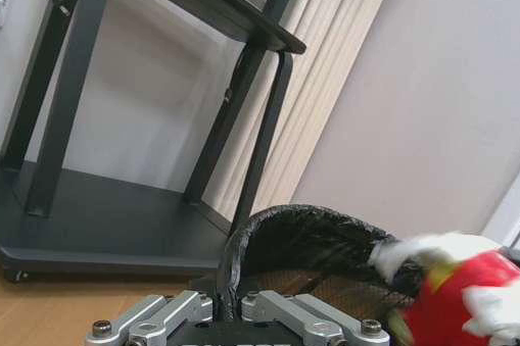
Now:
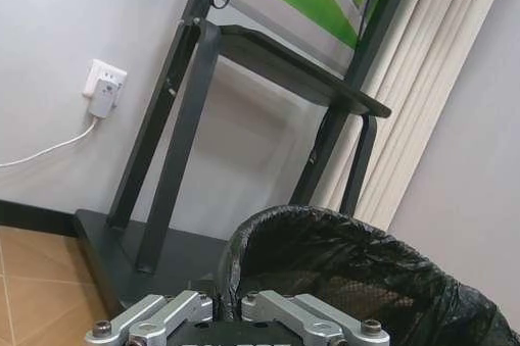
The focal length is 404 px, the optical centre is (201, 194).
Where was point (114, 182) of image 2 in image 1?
[7, 118]
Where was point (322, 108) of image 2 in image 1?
[239, 44]
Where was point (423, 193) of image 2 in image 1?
[337, 136]
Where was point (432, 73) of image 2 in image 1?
[350, 13]
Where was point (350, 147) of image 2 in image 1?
[266, 86]
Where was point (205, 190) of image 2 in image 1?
[115, 129]
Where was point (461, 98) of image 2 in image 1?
[376, 41]
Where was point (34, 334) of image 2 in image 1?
out of view
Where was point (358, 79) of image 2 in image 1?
[276, 12]
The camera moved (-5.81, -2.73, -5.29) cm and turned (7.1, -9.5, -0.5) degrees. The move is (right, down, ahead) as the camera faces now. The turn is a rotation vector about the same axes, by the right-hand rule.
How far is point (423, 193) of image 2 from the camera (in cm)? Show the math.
In image 1: (337, 136)
Lens distortion: small
Corrected for the turn = (337, 136) rotated by (-7.1, 9.5, 0.5) degrees = (415, 186)
Shift in x = 415 − 423 = -8 px, too small to triangulate
Depth ≈ 137.2 cm
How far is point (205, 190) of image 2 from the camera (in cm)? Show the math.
In image 1: (115, 129)
Lens distortion: small
Corrected for the turn = (115, 129) rotated by (-7.1, 9.5, 0.5) degrees = (184, 180)
Shift in x = 184 − 205 = -21 px
Pixels from centre = 184 − 201 = -17 px
Depth = (focal length × move right − pixels from centre × move ahead) ÷ shift = (404 × (-5.81) − (-17) × (-5.29)) ÷ (-21) = (-2347.24 − 89.93) ÷ (-21) = -2437.17 ÷ (-21) = 116.1 cm
